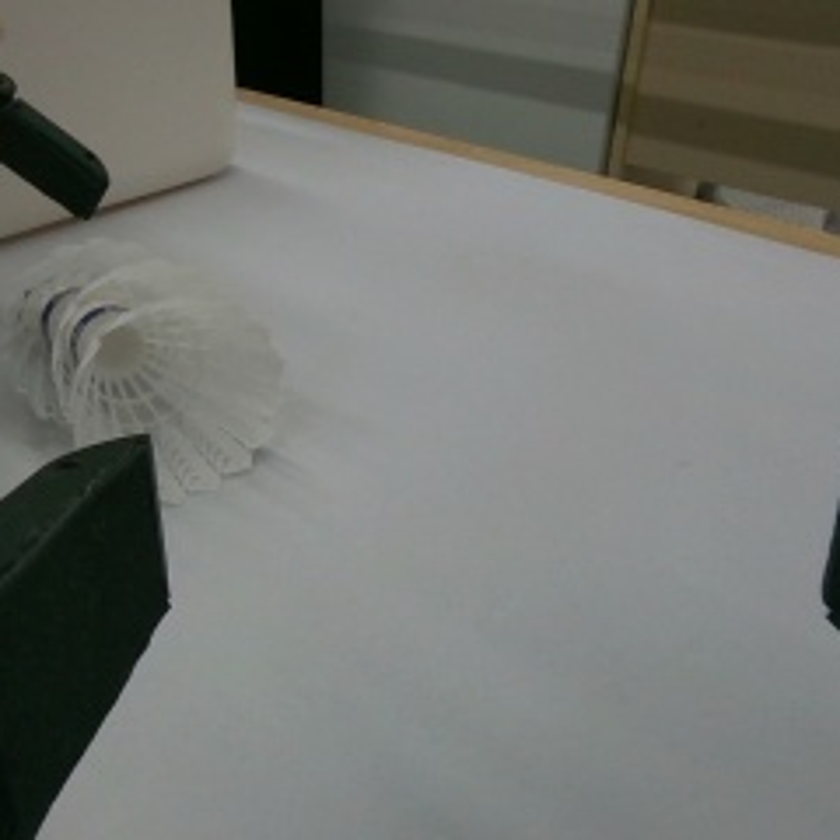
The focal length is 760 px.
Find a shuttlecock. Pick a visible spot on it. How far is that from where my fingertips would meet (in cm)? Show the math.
Where the fingertips would meet: at (486, 463), depth ≈ 11.2 cm
Shuttlecock: at (141, 355), depth ≈ 24.3 cm
Forward = object depth − fingertip depth = 24.3 − 11.2 = 13.1 cm
Right of the fingertips ≈ -9.9 cm
Down from the fingertips ≈ -2.7 cm
Straight-line distance = √(forward² + right² + down²) = √(13.1² + (-9.9)² + (-2.7)²) = 16.6 cm
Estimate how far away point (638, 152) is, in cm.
150.3
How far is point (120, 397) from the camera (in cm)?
24.6
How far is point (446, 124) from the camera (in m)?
1.70
